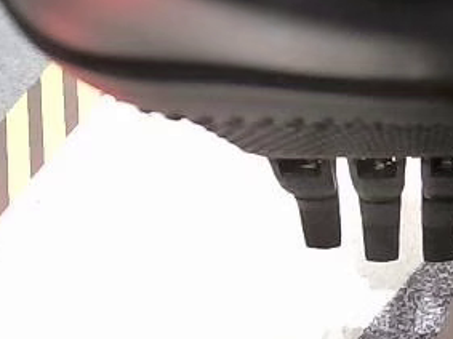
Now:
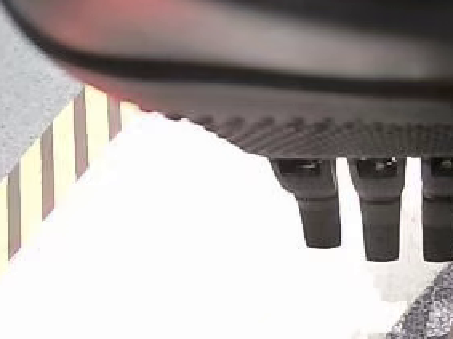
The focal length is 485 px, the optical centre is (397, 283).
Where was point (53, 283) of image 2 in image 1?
[9, 285]
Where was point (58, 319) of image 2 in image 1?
[14, 323]
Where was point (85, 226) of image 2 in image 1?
[42, 225]
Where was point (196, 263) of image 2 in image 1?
[160, 263]
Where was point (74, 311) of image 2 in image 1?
[31, 314]
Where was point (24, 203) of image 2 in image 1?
out of view
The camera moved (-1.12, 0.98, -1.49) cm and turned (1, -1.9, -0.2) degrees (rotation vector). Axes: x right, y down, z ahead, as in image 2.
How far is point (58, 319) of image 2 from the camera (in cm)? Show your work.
Match in image 1: (14, 323)
Lens distortion: small
With the camera's turn undone = (14, 323) rotated by (-1, 1.9, 0.2) degrees = (39, 329)
Disparity in x = 39 - 58 = -19 px
Pixels from centre = 39 - 397 = -358 px
Depth = (focal length * move right - pixels from centre * move ahead) / disparity = (485 * (-1.12) - (-358) * (-1.49)) / (-19) = (-543.2 - 533.42) / (-19) = -1076.62 / (-19) = 56.7 cm
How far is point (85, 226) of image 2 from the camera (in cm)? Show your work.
Match in image 1: (42, 225)
Lens distortion: small
With the camera's turn undone = (42, 225) rotated by (-1, 1.9, 0.2) degrees = (67, 234)
Disparity in x = 67 - 85 = -18 px
Pixels from centre = 67 - 397 = -330 px
Depth = (focal length * move right - pixels from centre * move ahead) / disparity = (485 * (-1.12) - (-330) * (-1.49)) / (-18) = (-543.2 - 491.7) / (-18) = -1034.9 / (-18) = 57.5 cm
